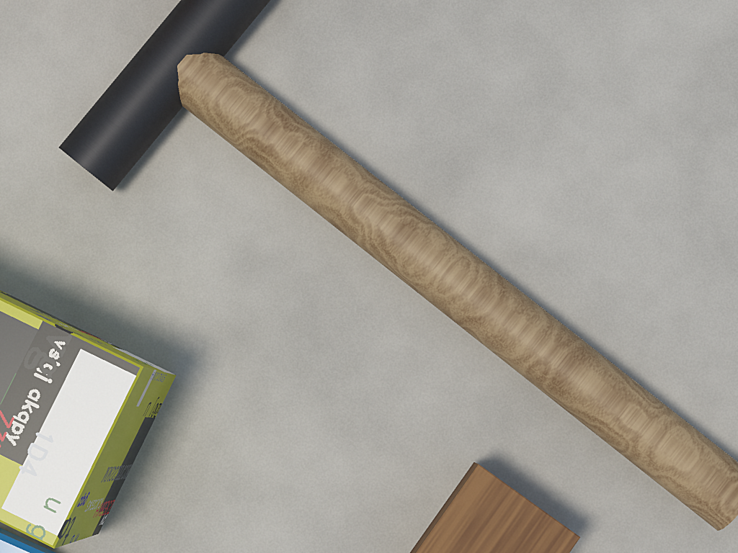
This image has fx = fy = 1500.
**Question:** If you measured straight from the spot at <341, 541> to the spot at <422, 272> with a ruler, what would you get?
**Answer:** About 10.9 cm.

**Question:** What's the 3D distance the spot at <641, 412> to the spot at <686, 152>?
**Answer:** About 10.7 cm.

**Question:** What distance is the spot at <641, 412> from the camera at?
**Answer:** Depth: 55.1 cm.

**Question:** Need depth of the spot at <470, 260> from the camera.
**Answer:** Roughly 56.2 cm from the viewpoint.

**Question:** Report the point-to-point distance between the spot at <470, 260> and the spot at <638, 426>.
**Answer:** My estimate is 8.7 cm.

